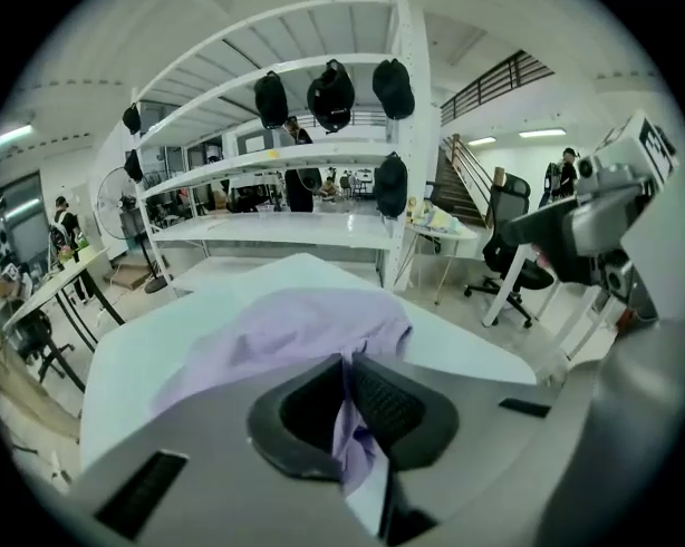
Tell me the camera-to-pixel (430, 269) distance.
4.8 feet
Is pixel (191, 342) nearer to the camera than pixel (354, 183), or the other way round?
pixel (191, 342)
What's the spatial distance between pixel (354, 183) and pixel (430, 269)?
14.8 feet
